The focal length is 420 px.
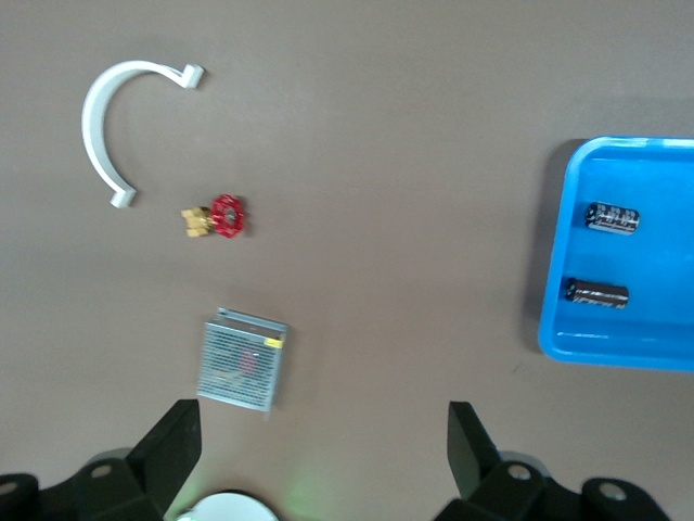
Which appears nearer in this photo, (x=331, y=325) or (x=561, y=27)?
(x=561, y=27)

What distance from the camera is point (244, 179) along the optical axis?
51.8 cm

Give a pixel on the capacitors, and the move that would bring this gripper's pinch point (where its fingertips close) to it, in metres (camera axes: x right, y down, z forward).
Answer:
(596,292), offset (0.296, -0.030, 0.320)

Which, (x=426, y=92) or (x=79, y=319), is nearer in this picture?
(x=426, y=92)

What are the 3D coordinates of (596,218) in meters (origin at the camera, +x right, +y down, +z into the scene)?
(0.272, -0.051, 0.461)

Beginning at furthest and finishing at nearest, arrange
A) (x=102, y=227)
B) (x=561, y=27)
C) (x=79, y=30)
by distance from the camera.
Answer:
(x=102, y=227) > (x=79, y=30) > (x=561, y=27)

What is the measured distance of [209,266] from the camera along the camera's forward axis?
1.818 ft

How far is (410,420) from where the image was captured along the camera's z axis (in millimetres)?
585

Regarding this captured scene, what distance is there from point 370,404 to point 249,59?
465 mm

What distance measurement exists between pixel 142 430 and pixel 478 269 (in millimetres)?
549

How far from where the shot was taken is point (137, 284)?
572 millimetres

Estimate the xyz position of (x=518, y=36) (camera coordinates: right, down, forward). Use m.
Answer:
(0.181, -0.246, 0.448)

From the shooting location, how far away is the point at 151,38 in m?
0.484

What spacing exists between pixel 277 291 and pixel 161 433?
0.432m

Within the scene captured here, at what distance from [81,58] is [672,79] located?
0.669 m

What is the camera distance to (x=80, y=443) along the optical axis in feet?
2.147

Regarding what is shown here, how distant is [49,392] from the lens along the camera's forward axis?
0.634 meters

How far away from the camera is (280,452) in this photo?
62.1 cm
